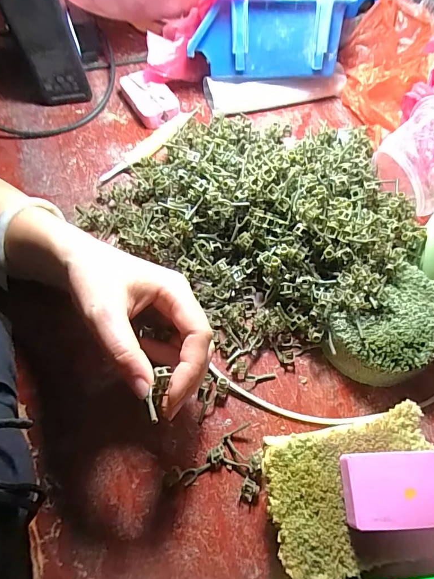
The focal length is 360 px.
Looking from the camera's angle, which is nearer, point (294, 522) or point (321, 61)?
point (294, 522)

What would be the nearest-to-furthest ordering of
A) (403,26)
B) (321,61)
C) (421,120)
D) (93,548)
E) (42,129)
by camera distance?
(93,548) → (421,120) → (321,61) → (42,129) → (403,26)

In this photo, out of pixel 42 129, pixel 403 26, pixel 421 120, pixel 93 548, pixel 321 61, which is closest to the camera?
pixel 93 548

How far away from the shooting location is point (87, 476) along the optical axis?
0.291 m

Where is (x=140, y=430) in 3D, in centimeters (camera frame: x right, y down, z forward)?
(-6.0, 11.4, 30.1)

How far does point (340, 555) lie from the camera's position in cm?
22.6

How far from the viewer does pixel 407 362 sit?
0.282 m

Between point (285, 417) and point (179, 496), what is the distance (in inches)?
4.00

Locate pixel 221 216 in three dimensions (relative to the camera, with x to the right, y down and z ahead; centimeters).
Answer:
(0.5, -6.6, 33.2)

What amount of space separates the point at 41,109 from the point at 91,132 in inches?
2.65

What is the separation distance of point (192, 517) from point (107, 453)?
0.269ft

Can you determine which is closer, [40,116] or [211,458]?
[211,458]

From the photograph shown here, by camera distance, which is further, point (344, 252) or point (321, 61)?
point (321, 61)

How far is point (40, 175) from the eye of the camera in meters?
0.412

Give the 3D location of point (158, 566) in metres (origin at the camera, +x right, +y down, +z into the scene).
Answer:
(-0.041, 0.198, 0.264)

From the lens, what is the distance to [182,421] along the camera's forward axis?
0.302 m

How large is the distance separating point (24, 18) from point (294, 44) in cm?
26.5

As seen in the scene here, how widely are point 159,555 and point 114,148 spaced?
392 mm

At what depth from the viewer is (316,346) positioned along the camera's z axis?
0.324 metres

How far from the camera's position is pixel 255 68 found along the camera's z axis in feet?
1.348

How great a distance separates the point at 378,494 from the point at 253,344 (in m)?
0.145

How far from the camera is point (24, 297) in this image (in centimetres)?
35.0

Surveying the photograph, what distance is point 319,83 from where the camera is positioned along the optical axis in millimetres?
446
